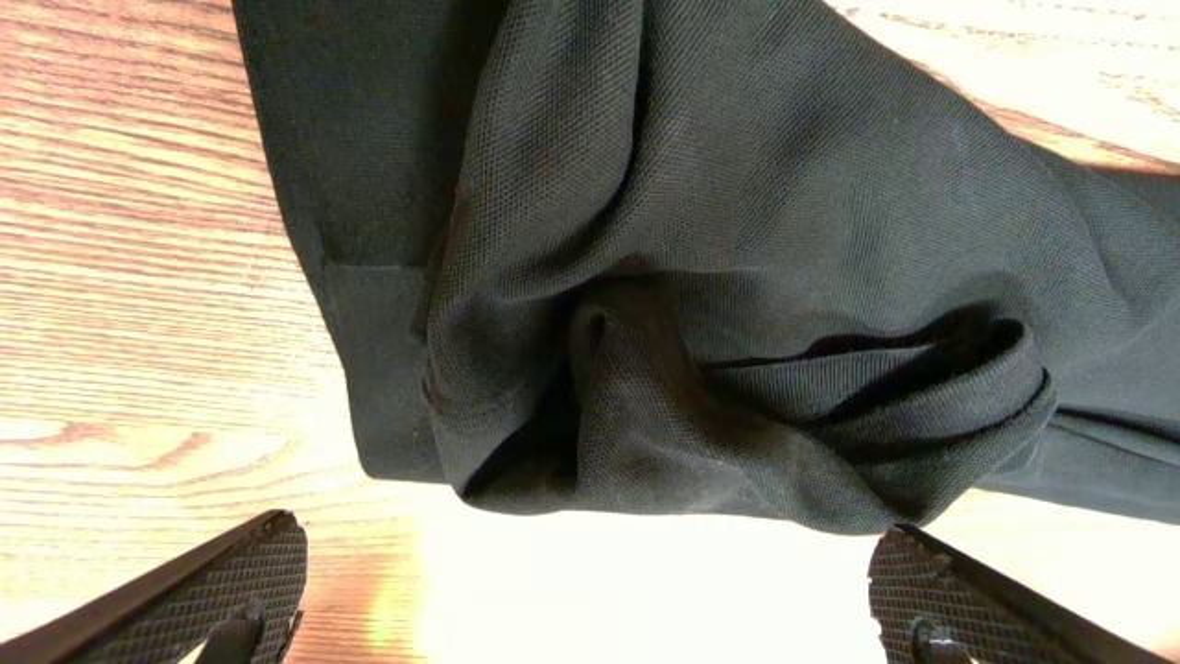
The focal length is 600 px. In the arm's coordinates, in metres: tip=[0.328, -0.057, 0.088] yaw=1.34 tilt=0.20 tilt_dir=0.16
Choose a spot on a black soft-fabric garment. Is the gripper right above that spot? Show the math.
Black soft-fabric garment: at (714, 284)
Where the gripper would land: (563, 250)
Error right in the picture: about 0.039 m
Error up in the picture: about -0.001 m
Picture right, in the arm's axes = (cos(yaw), sin(yaw)) = (cos(1.34), sin(1.34)) = (0.229, 0.973)
Picture up, in the arm's axes = (-sin(yaw), cos(yaw)) = (-0.973, 0.229)
Move = error right * picture right + error up * picture up = 0.039 * (0.229, 0.973) + (-0.001) * (-0.973, 0.229) = (0.010, 0.038) m
Target = tip + move = (0.328, -0.057) + (0.010, 0.038) = (0.338, -0.019) m
Length of the move = sqrt(0.010^2 + 0.038^2) = 0.039 m
Lined up (within 0.02 m)? 0.039 >= 0.02, so no
